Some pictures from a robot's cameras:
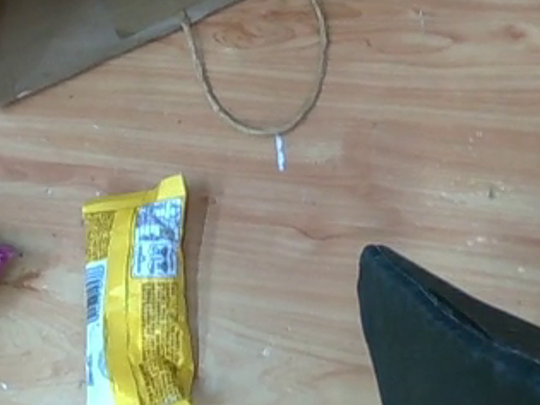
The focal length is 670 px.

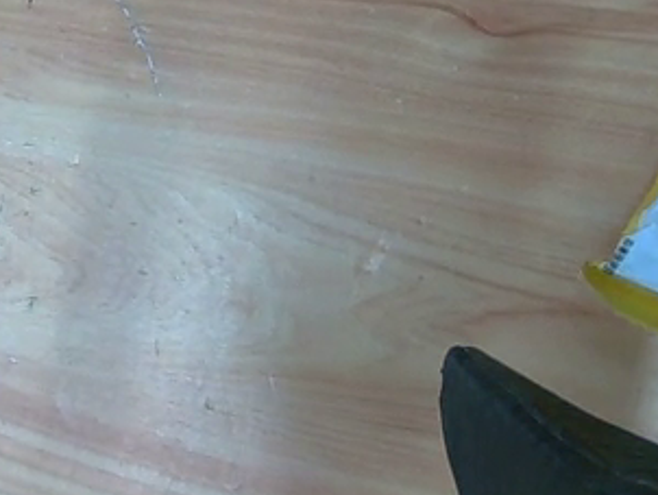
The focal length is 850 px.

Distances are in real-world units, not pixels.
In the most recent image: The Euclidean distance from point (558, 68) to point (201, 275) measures 0.10 m.
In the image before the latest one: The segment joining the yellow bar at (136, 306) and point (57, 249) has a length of 0.07 m.
